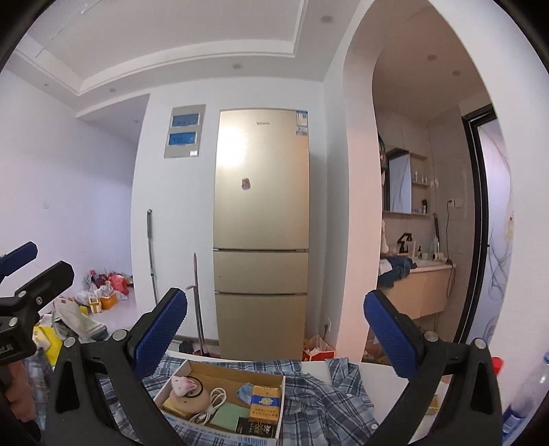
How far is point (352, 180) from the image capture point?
1.218 m

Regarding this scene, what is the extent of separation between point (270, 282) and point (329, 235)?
0.688 m

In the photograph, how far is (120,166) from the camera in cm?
271.2

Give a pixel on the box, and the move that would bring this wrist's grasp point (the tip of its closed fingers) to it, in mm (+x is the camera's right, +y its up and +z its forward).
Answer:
(219,400), offset (-113, -319, 192)

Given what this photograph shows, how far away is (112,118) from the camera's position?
1.889m

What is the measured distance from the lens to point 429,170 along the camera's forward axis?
166.6 cm

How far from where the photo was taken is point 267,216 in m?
1.124

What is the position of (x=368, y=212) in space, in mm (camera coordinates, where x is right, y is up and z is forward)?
(593, 102, 1225)

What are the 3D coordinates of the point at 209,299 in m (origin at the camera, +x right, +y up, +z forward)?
(-0.534, -0.585, 1.638)

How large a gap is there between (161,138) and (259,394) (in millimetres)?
1959

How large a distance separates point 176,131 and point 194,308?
1.556 meters

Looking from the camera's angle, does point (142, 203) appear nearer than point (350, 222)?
No

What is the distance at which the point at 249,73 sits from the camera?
5.115ft

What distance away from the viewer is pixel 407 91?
1290 mm

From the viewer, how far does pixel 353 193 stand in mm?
1220

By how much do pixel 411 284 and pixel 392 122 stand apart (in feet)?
4.991

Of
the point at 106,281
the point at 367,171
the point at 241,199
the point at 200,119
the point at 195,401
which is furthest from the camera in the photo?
the point at 106,281

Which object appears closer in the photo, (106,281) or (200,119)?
(200,119)
